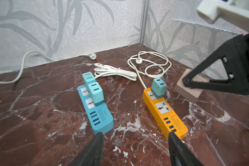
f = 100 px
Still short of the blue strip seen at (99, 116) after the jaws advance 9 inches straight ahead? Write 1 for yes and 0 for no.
0
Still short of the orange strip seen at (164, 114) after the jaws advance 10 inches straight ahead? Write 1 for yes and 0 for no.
0
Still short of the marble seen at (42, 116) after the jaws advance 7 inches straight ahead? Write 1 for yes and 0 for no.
0
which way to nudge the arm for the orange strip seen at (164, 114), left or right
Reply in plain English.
It's right for the orange strip seen at (164, 114).
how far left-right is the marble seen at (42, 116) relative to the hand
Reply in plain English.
Approximately 9.8 inches left.
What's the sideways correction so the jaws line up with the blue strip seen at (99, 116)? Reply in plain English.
Best guess: 3.5 inches left.
